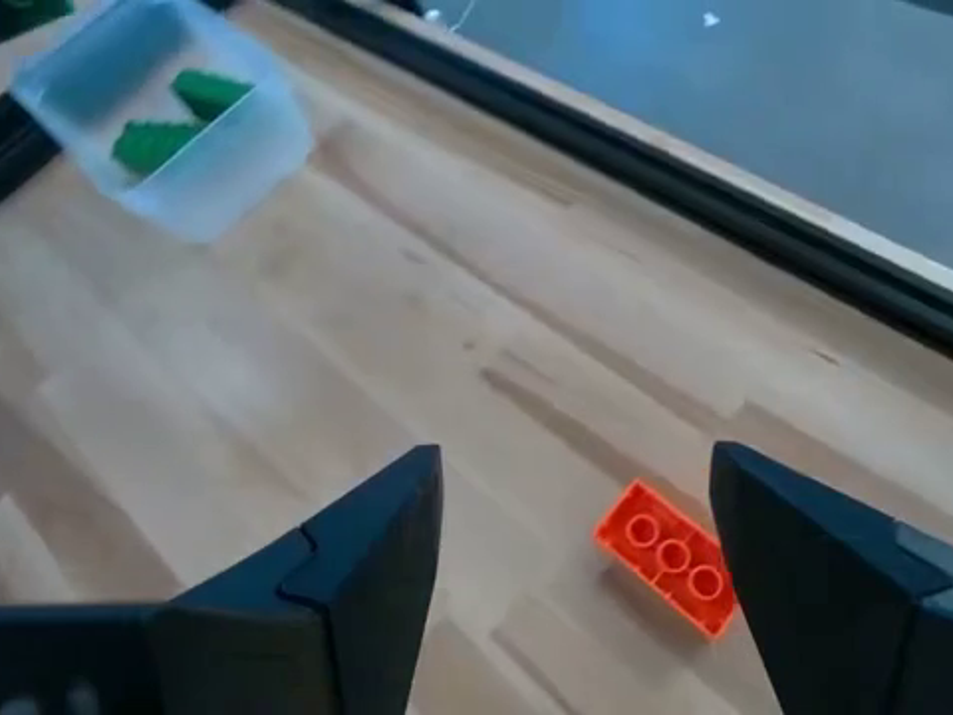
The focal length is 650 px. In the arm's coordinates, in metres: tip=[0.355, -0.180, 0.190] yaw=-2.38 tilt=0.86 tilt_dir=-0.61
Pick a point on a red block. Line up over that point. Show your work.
Red block: at (670, 557)
Going straight down, the gripper lands at: (649, 607)
Offset right in the picture ≈ 0.012 m
Offset up in the picture ≈ 0.018 m
Picture right, in the arm's axes = (cos(yaw), sin(yaw)) = (cos(-2.38), sin(-2.38)) = (-0.724, -0.690)
Picture up, in the arm's axes = (-sin(yaw), cos(yaw)) = (0.690, -0.724)
Move = offset right × picture right + offset up × picture up = 0.012 × (-0.724, -0.690) + 0.018 × (0.690, -0.724) = (0.004, -0.021) m
Target = tip + move = (0.355, -0.180) + (0.004, -0.021) = (0.359, -0.201) m
Distance to move = √(0.004² + (-0.021)²) = 0.021 m
Lined up before the move (within 0.02 m)? 0.021 ≥ 0.02, so no
